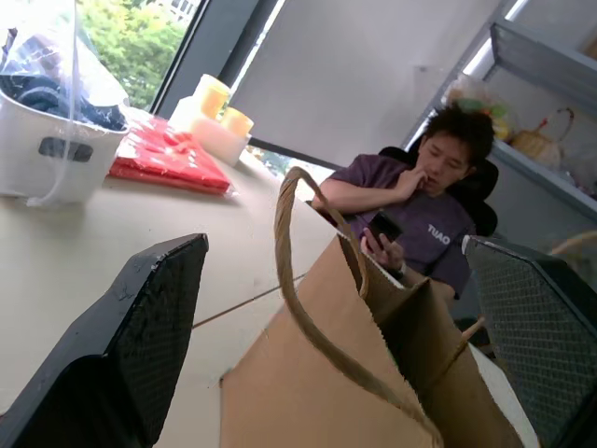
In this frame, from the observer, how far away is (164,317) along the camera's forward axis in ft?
0.24

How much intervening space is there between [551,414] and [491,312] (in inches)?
1.01

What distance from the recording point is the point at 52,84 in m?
0.32

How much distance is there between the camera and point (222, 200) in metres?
0.58

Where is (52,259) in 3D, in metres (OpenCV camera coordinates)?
(-0.199, 0.029, 0.294)

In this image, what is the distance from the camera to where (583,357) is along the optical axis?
6.1 cm

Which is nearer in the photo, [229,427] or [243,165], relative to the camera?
[229,427]

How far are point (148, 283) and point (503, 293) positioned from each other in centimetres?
7.6

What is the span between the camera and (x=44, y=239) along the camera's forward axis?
30.6cm

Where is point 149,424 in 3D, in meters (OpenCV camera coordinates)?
(-0.027, 0.037, 0.066)

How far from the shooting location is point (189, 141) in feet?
2.10

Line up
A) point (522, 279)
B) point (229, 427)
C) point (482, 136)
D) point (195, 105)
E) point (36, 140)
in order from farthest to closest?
point (482, 136)
point (195, 105)
point (36, 140)
point (229, 427)
point (522, 279)

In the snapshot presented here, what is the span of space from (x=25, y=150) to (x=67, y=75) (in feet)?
0.28

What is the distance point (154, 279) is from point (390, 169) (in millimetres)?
1196

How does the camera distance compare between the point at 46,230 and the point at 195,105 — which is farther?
the point at 195,105

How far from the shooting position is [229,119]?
709mm

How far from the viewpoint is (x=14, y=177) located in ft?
1.00

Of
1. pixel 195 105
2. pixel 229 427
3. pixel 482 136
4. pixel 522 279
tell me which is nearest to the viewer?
pixel 522 279

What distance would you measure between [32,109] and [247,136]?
482mm

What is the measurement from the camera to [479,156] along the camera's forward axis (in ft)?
3.50

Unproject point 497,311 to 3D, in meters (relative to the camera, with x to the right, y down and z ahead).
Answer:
(0.047, 0.021, 0.086)

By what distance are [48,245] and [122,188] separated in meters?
0.14

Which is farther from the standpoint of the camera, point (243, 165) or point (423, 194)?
point (423, 194)
